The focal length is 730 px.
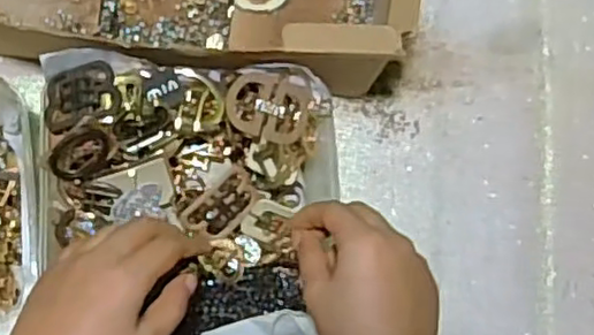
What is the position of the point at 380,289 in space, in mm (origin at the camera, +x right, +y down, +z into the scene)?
(43, 65, 392)

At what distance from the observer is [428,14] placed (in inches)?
23.40

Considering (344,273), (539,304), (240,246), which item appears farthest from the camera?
(539,304)

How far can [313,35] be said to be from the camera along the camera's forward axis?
0.463m

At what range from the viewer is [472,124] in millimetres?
578

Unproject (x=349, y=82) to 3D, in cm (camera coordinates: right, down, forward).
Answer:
(3.6, -6.2, 55.4)

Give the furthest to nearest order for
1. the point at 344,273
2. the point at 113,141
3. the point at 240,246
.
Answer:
the point at 240,246 > the point at 113,141 > the point at 344,273

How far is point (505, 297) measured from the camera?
558mm

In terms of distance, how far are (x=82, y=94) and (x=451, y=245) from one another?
28.8 cm

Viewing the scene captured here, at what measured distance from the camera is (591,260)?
57.3 cm

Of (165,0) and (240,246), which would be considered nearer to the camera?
(240,246)

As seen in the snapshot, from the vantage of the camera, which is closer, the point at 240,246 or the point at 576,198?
the point at 240,246

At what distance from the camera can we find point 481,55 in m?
0.592

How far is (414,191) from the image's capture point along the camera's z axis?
0.565m

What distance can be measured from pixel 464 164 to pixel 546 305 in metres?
0.119

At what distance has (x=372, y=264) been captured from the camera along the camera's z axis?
39.7cm

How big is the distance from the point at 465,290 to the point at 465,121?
126mm

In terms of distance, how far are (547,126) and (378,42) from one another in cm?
19.2

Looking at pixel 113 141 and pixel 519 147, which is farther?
pixel 519 147

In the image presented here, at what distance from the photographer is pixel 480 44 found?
59.4cm

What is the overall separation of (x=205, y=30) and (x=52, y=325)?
0.905ft

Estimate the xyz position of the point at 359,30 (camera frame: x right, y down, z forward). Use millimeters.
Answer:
(36, -83, 466)

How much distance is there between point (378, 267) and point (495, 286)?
0.638 feet
